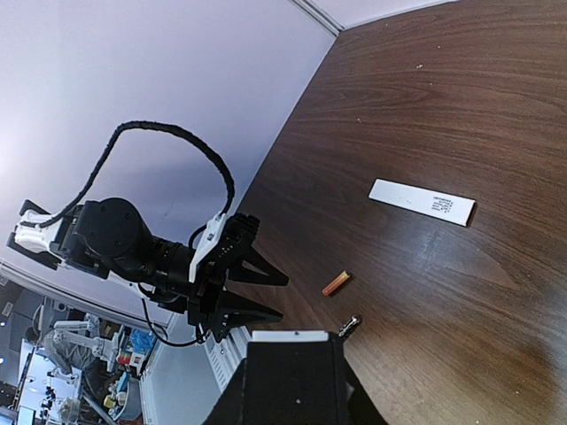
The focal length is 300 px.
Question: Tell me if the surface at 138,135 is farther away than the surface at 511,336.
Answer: Yes

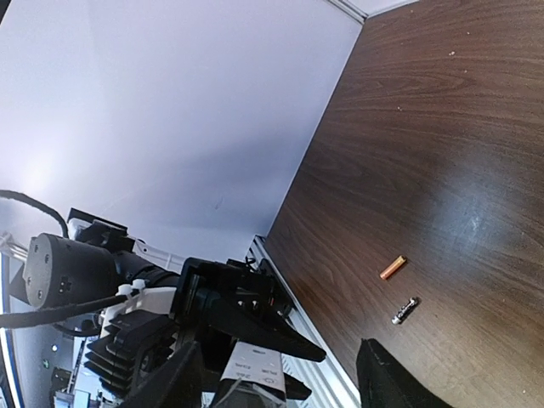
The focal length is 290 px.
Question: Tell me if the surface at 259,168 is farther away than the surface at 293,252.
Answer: Yes

